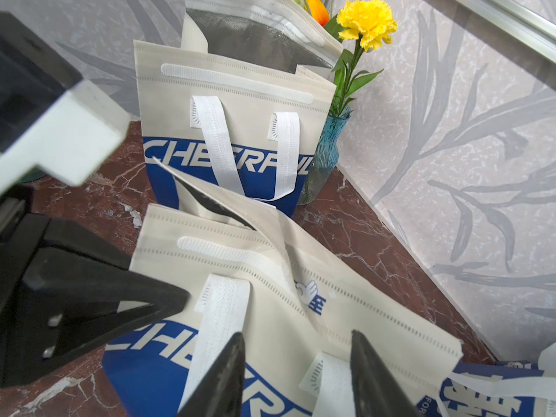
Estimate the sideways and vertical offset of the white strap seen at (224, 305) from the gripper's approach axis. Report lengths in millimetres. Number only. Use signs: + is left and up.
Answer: [47, -35]
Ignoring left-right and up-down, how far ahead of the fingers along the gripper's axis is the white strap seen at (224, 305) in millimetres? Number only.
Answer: 48
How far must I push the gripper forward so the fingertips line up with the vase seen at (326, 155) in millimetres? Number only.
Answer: 378
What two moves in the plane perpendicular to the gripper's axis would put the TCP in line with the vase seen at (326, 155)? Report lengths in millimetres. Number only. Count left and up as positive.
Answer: [-53, -34]
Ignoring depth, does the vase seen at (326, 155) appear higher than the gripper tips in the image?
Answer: yes
